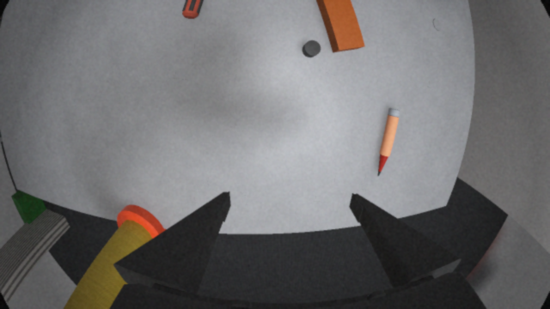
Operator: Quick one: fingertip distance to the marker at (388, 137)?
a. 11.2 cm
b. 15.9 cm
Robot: b
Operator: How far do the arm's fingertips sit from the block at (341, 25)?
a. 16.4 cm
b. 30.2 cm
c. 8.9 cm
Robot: a
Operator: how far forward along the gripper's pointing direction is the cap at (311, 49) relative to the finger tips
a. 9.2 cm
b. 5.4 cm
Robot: a
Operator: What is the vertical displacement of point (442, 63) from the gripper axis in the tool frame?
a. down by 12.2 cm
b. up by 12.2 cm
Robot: b
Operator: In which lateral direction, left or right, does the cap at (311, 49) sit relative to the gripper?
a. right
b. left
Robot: a
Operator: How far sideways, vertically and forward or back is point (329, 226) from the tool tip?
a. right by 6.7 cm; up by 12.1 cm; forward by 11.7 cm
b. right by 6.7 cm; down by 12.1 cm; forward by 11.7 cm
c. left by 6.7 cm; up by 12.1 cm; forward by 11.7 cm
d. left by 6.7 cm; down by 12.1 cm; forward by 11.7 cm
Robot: b
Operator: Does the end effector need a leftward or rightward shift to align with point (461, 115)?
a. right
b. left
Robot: a
